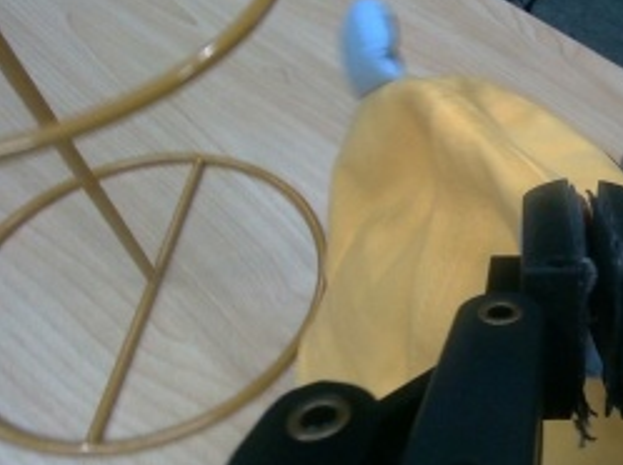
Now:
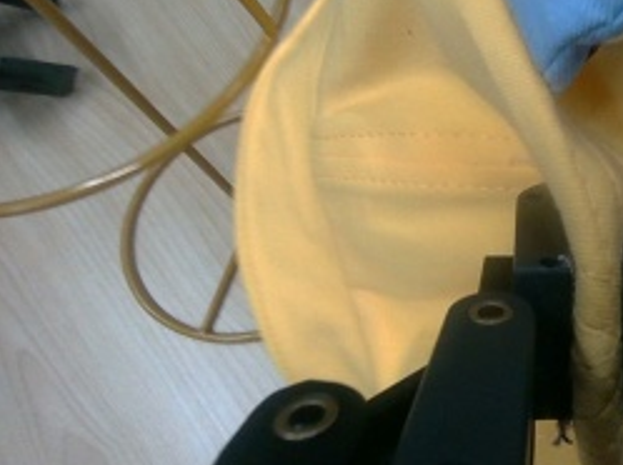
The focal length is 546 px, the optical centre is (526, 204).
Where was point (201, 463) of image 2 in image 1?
out of view
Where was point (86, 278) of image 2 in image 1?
out of view
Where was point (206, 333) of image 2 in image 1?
[94, 445]
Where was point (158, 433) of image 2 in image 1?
out of view
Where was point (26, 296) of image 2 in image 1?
out of view
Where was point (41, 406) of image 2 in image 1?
out of view
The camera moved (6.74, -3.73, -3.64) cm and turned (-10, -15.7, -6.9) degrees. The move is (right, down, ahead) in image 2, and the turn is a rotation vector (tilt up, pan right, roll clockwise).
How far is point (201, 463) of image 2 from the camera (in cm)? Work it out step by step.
Same point in image 1: out of view, so can't triangulate
Estimated depth ~ 28.6 cm
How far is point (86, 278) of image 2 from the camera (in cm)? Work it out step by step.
Same point in image 1: out of view, so can't triangulate
Estimated depth ~ 32.5 cm
